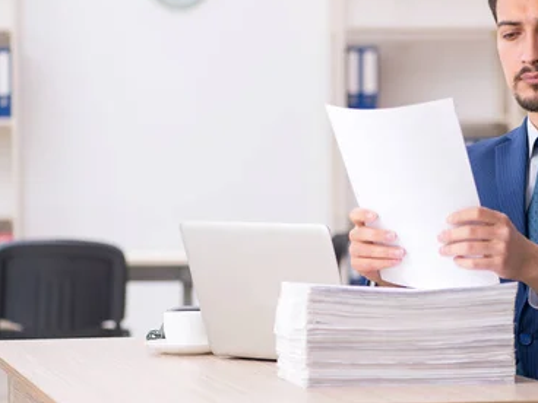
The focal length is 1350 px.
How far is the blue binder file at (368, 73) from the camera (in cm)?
652.3
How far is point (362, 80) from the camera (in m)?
6.523
